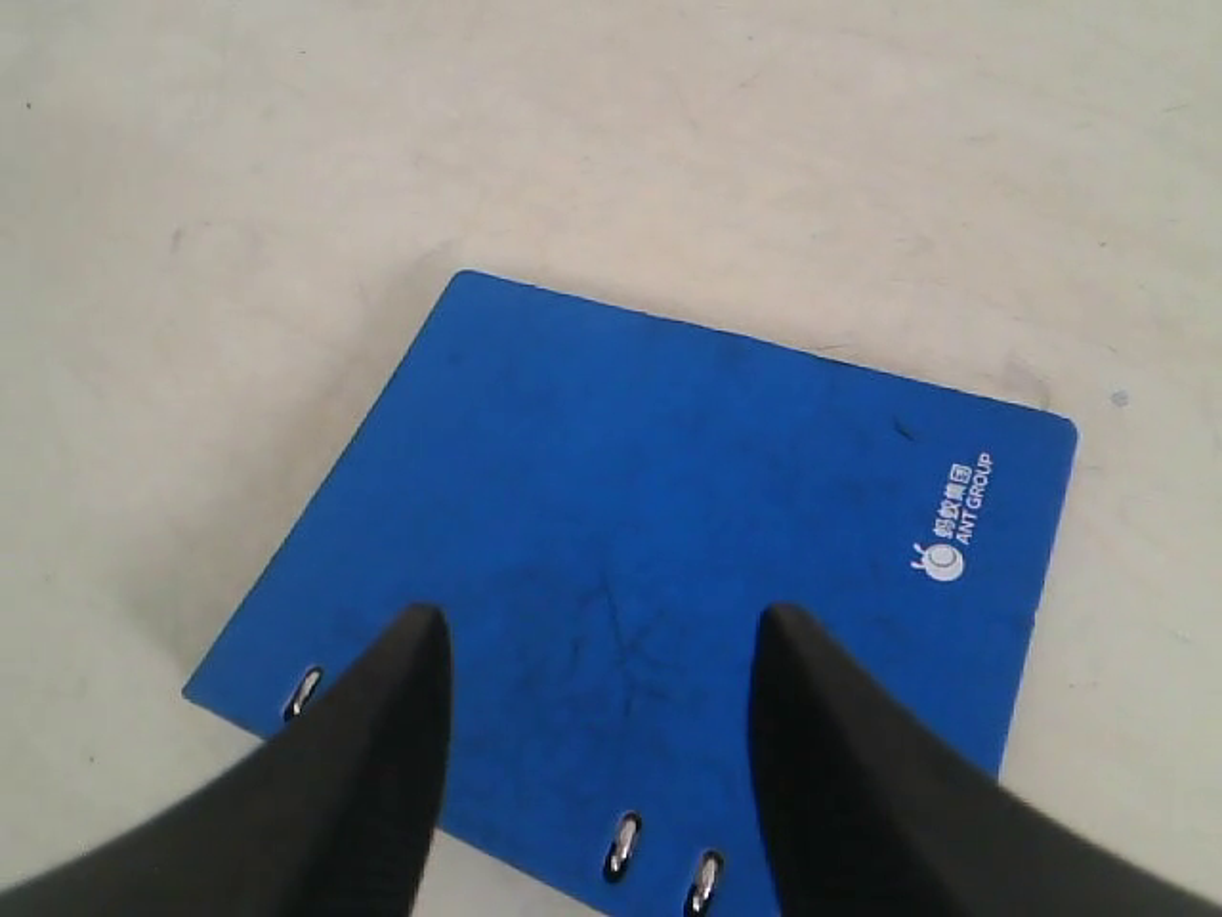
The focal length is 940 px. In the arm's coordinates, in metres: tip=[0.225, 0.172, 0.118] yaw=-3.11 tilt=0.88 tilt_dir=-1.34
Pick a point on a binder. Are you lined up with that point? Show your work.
Binder: at (596, 478)
Spot straight below the gripper: (702, 788)
Gap right in the image ≈ -0.027 m
Gap up in the image ≈ 0.081 m
Image right, in the arm's axes = (cos(yaw), sin(yaw)) = (cos(-3.11), sin(-3.11)) = (-1.000, -0.032)
Image up, in the arm's axes = (-sin(yaw), cos(yaw)) = (0.032, -1.000)
Move = gap right × image right + gap up × image up = -0.027 × (-1.000, -0.032) + 0.081 × (0.032, -1.000) = (0.030, -0.080) m
Goal = tip + move = (0.225, 0.172) + (0.030, -0.080) = (0.255, 0.092) m
Distance to move = √(0.030² + (-0.080)²) = 0.085 m
Lined up (within 0.02 m)? 0.085 ≥ 0.02, so no
